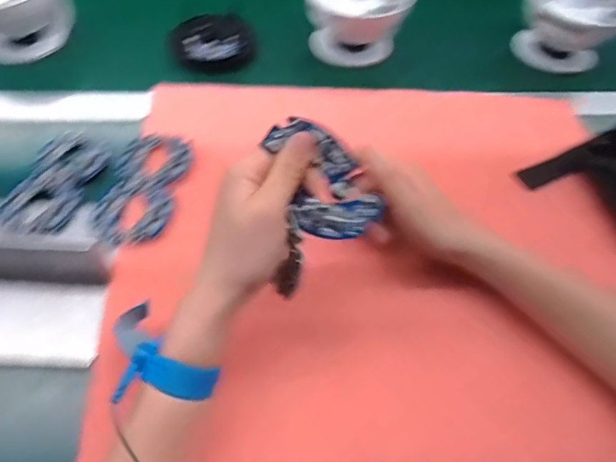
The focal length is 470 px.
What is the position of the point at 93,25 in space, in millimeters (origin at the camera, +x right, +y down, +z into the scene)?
(-287, -274, 603)

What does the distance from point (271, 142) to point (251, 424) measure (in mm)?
197

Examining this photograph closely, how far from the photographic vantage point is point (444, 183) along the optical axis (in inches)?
24.43

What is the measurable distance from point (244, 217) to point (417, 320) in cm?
18.7

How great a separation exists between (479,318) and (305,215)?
0.180 metres

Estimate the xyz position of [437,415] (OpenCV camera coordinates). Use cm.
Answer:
(9.5, 13.7, 36.2)

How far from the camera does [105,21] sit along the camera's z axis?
607mm

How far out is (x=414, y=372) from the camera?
374 millimetres

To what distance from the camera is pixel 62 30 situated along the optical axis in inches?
22.27

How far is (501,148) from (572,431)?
0.335 m

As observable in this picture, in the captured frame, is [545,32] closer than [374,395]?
No

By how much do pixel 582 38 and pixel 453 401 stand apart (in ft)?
1.482

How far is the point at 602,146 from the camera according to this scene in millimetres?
475

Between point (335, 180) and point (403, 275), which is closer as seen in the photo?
point (335, 180)

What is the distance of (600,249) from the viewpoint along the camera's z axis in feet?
1.479

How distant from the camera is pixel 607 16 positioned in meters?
0.551

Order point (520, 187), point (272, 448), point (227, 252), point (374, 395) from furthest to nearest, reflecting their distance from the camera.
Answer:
point (520, 187)
point (374, 395)
point (272, 448)
point (227, 252)

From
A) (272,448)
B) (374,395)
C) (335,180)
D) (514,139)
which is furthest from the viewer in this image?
(514,139)

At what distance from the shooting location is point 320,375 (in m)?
0.365

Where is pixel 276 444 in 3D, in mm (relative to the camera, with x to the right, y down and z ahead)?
(-23, 149, 332)

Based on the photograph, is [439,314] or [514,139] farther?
[514,139]

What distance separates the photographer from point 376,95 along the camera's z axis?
1.824 ft
